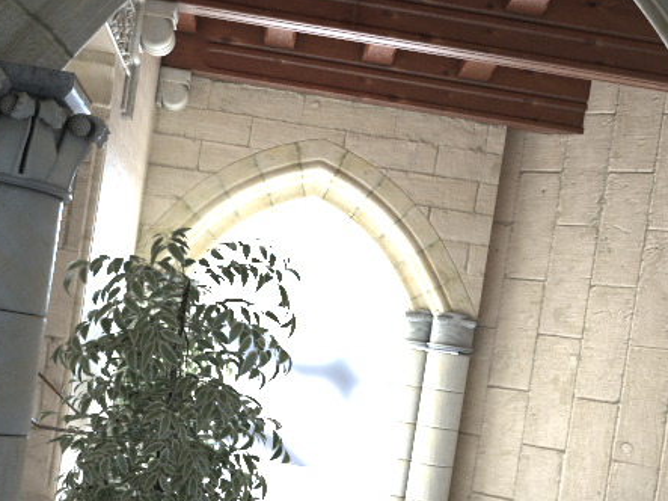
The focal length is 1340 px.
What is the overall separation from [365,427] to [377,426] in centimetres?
9

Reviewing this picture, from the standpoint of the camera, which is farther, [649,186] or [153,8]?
[649,186]

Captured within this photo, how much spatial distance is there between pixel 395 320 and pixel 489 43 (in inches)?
145

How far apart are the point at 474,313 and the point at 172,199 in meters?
1.96

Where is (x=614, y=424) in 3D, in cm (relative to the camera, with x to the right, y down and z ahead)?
(163, 101, 772)

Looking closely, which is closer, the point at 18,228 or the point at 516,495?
the point at 18,228

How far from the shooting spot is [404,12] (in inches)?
264

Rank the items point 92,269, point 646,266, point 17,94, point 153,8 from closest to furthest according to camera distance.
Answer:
point 17,94
point 92,269
point 153,8
point 646,266

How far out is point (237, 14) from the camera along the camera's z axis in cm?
670

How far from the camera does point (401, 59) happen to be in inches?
323

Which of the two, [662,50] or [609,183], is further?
[609,183]

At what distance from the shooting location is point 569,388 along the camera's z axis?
796cm

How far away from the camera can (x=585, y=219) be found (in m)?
8.10

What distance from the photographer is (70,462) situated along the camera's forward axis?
636 centimetres

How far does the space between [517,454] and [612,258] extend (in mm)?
1311

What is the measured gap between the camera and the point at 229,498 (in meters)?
3.72

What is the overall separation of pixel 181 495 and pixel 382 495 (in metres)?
4.85

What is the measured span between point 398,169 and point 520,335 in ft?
4.14

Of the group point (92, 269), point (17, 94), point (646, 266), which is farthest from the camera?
point (646, 266)

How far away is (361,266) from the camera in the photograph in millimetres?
10091

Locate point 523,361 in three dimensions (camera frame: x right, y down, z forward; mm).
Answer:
(1168, 681, 8201)

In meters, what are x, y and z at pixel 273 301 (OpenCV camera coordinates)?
(-0.45, 0.38, 10.03)

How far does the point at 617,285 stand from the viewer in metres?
7.88
